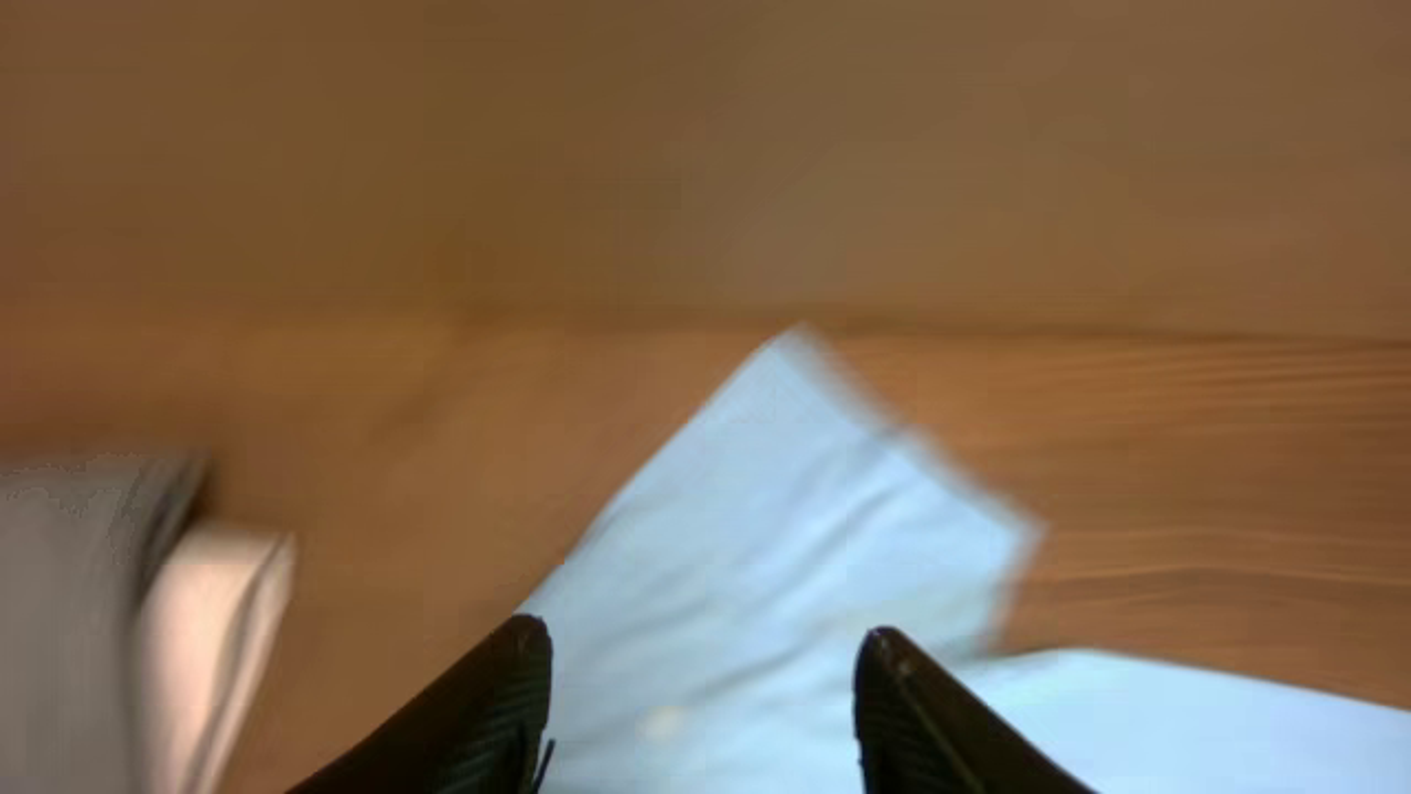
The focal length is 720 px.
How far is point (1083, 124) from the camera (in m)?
0.292
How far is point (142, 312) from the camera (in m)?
0.415
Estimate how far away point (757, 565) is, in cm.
39.9
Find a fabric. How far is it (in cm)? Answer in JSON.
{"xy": [212, 609], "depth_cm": 32.8}
